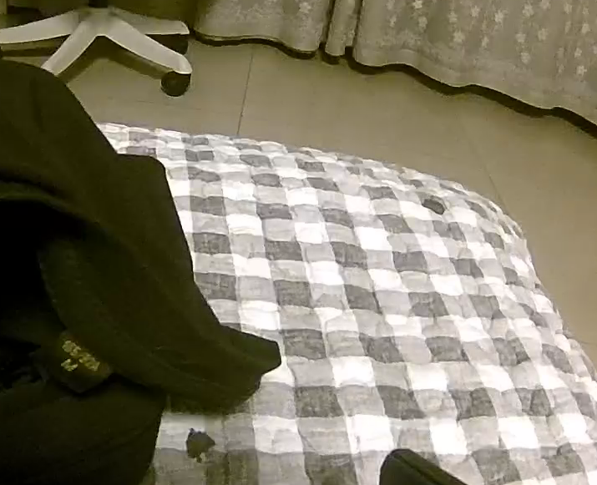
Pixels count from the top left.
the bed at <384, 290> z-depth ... 29.5cm.
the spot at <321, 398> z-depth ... 23.1cm.
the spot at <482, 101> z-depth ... 190.3cm.
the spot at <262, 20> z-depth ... 176.6cm.
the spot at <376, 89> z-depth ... 175.7cm.
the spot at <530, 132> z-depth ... 181.4cm.
